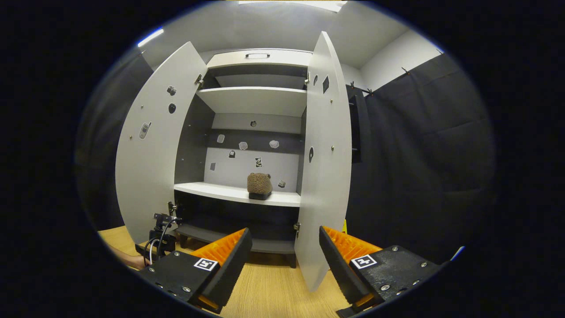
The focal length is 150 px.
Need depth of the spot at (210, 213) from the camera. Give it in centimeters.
64.8cm

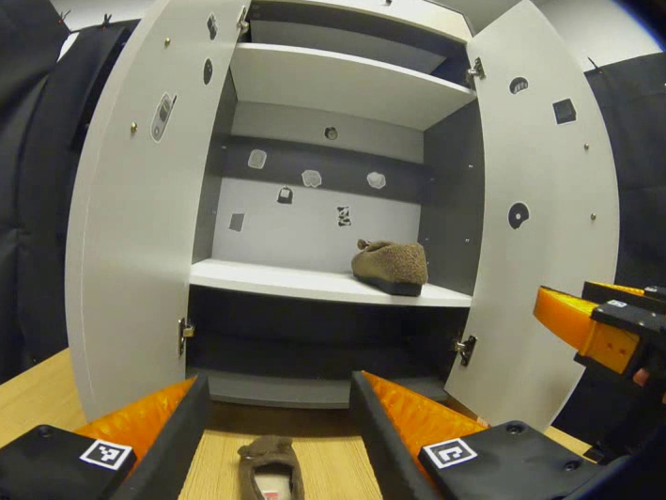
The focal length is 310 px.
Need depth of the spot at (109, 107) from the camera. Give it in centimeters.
13.5cm

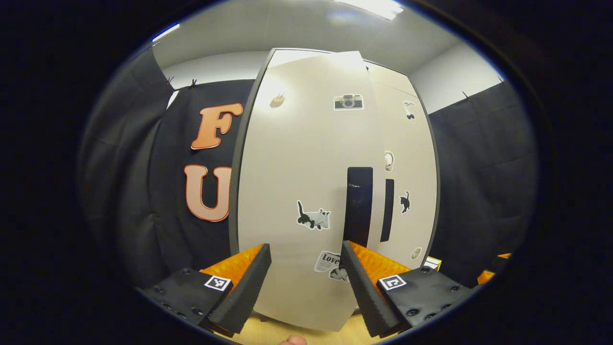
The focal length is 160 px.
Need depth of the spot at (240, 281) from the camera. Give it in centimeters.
7.3cm

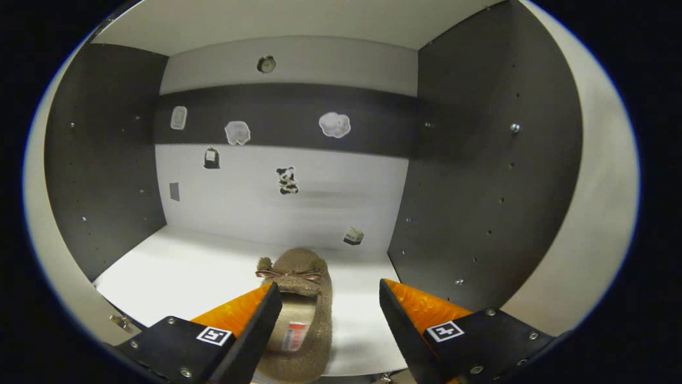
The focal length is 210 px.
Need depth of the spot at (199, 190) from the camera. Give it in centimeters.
34.1cm

